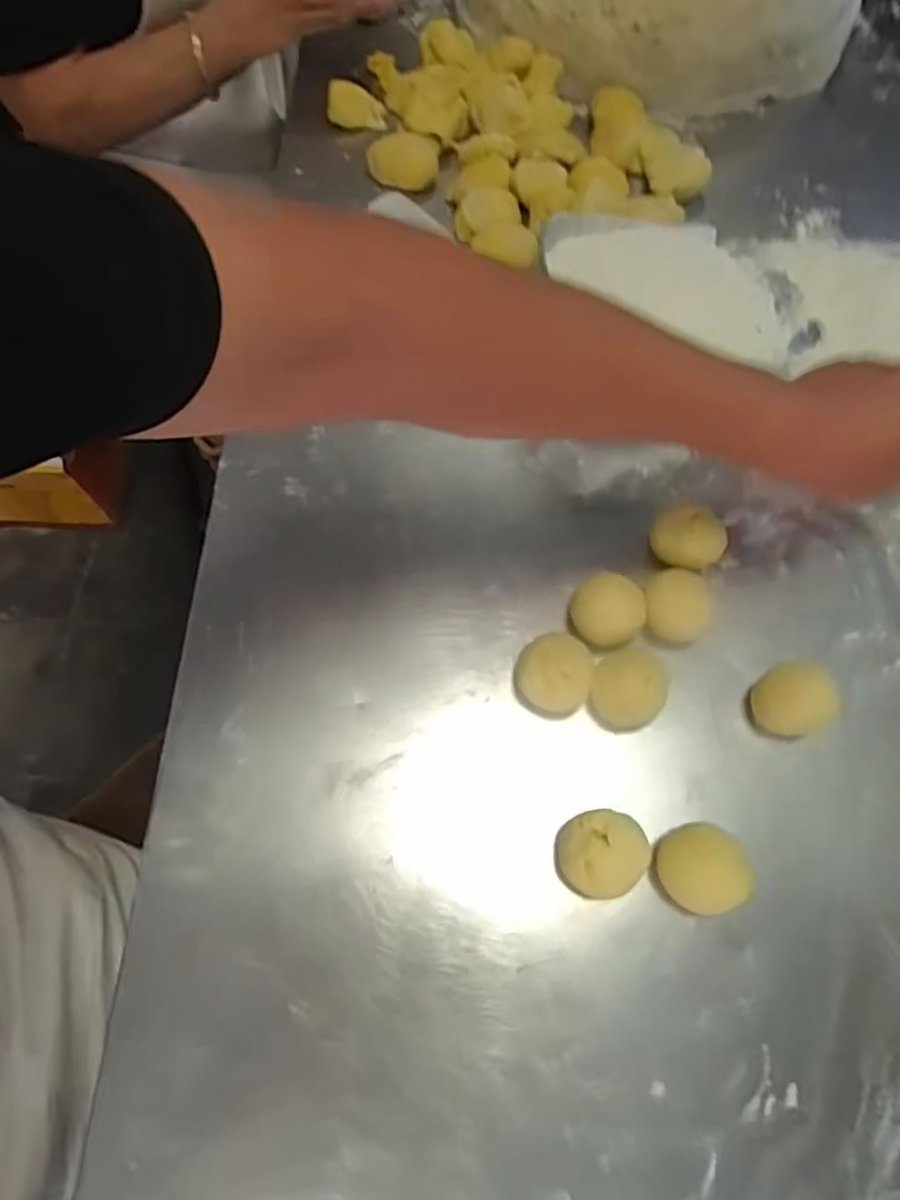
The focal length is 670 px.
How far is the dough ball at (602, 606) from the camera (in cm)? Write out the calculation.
Edges: (567, 612), (646, 611)
Physical span ≈ 5.1 cm
Apparent span = sqrt((646 - 567)^2 + (612 - 611)^2) = 79 px
Distance = focal length * physical span / apparent span = 670 * 5.1 / 79 = 43.3 cm
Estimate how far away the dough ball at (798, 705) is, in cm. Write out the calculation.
Edges: (745, 700), (840, 700)
Physical span ≈ 5.7 cm
Apparent span = 840 - 745 = 95 px
Distance = focal length * physical span / apparent span = 670 * 5.7 / 95 = 40.2 cm
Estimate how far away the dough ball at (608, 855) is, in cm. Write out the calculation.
Edges: (553, 855), (651, 855)
Physical span ≈ 5.5 cm
Apparent span = 651 - 553 = 98 px
Distance = focal length * physical span / apparent span = 670 * 5.5 / 98 = 37.6 cm
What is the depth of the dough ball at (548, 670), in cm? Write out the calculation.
Edges: (555, 632), (555, 719)
Physical span ≈ 5.4 cm
Apparent span = 719 - 632 = 87 px
Distance = focal length * physical span / apparent span = 670 * 5.4 / 87 = 41.6 cm
